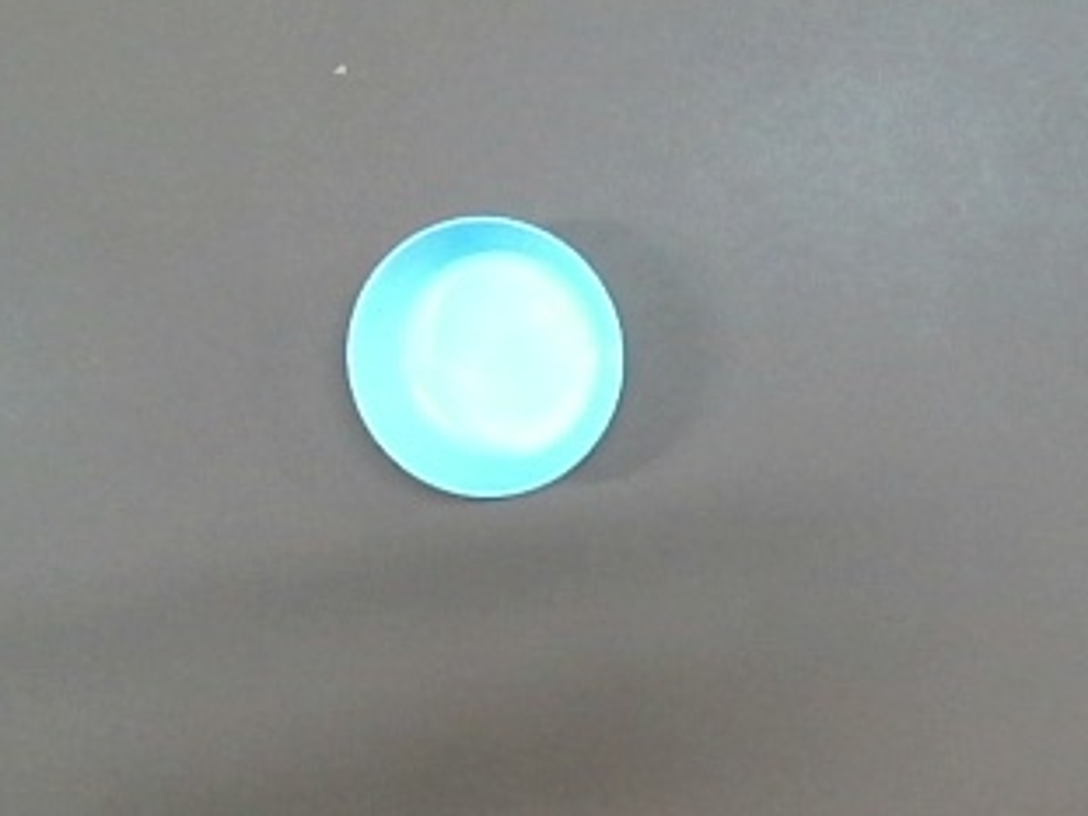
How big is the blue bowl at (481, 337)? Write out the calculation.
Real size ≈ 11.9 cm
Opposite edges: (484, 218), (484, 495)
Apparent size = 495 − 218 = 277 px
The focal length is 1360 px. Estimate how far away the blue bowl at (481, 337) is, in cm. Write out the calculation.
Distance from the camera = focal length × real size / apparent size = 1360 × 11.9 / 277 = 58.4 cm
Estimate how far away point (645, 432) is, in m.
0.616
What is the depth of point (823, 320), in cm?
60.3
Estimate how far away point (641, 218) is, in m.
0.599
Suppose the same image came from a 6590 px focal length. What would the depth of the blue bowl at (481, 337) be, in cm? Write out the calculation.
Distance from the camera = focal length × real size / apparent size = 6590 × 11.9 / 277 = 283.1 cm
